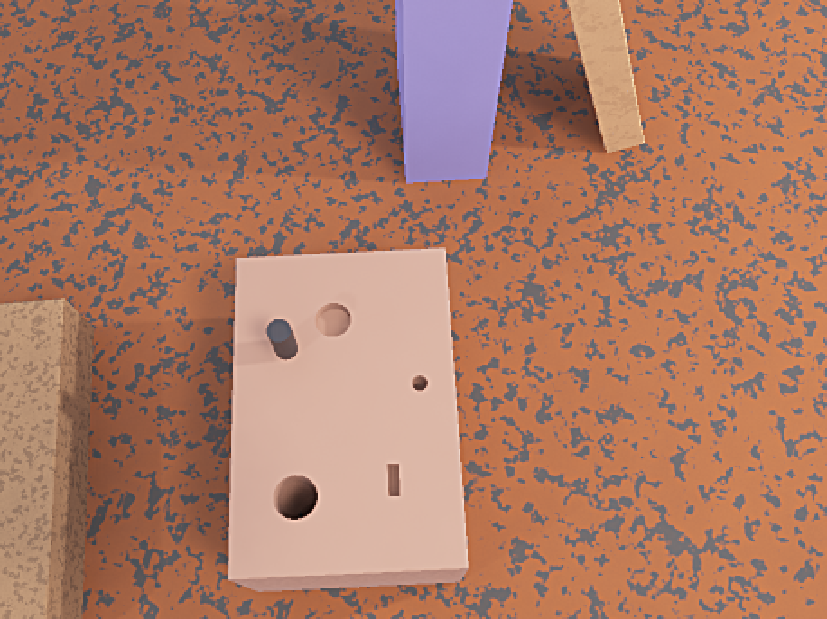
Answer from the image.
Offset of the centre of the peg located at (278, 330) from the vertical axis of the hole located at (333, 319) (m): 0.021
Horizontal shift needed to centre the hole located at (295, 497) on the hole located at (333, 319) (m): 0.069
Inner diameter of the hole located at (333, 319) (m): 0.014
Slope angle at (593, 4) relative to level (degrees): 90
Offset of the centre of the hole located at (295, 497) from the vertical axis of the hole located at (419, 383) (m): 0.061
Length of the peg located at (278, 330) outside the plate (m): 0.018
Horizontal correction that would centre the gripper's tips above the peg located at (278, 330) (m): 0.124
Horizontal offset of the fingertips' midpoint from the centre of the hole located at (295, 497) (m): 0.071
